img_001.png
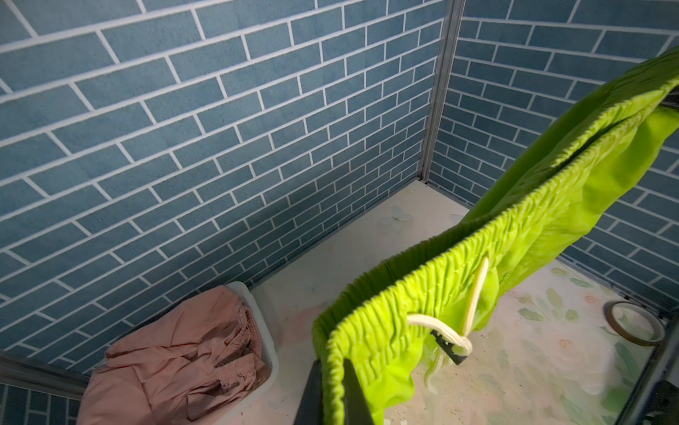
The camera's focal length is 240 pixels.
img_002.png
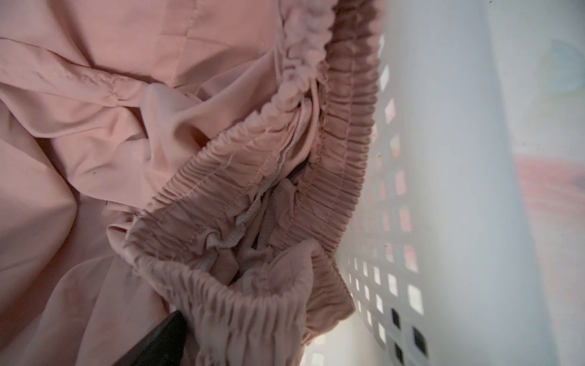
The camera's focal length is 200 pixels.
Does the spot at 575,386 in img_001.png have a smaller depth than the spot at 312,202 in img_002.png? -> No
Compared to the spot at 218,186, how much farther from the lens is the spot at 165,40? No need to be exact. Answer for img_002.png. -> 0.02 meters
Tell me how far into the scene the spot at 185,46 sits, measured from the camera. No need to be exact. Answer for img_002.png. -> 0.12 meters
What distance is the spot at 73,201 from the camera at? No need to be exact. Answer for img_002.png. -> 0.17 meters
